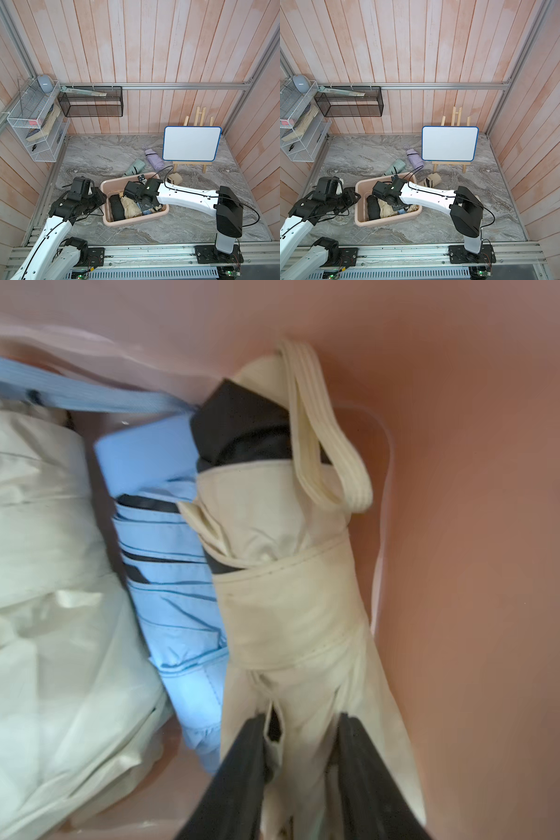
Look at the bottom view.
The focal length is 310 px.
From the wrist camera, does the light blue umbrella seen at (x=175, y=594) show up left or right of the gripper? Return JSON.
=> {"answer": "left"}
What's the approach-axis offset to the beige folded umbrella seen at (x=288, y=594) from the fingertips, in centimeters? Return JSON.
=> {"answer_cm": 1.3}
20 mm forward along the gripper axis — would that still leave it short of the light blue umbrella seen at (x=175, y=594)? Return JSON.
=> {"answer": true}
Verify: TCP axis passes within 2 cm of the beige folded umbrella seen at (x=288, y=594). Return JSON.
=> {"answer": false}
